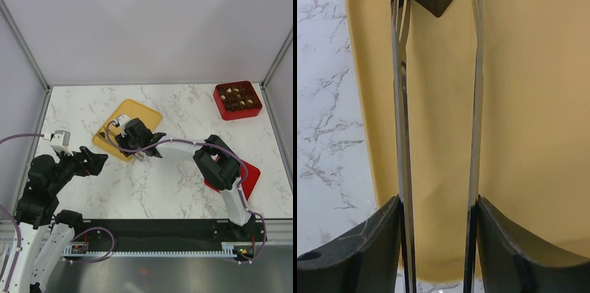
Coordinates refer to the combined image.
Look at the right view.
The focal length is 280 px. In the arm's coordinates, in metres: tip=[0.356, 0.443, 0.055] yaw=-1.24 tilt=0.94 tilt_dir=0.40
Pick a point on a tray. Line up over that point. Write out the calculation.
Tray: pixel (556, 102)
Where the gripper would land: (444, 200)
Gap right in the image ~ 0.075 m
Gap up in the image ~ 0.063 m
Image right, in the arm's axes = (cos(yaw), sin(yaw)) = (cos(-1.24), sin(-1.24)) = (0.325, -0.946)
Image up, in the arm's axes = (-sin(yaw), cos(yaw)) = (0.946, 0.325)
Move = gap right * image right + gap up * image up = 0.075 * (0.325, -0.946) + 0.063 * (0.946, 0.325) = (0.084, -0.050) m
Target = tip + move = (0.356, 0.443) + (0.084, -0.050) = (0.440, 0.393) m
Distance to move = sqrt(0.084**2 + (-0.050)**2) = 0.098 m
Lined up before the move (within 0.02 m)? 0.098 >= 0.02, so no
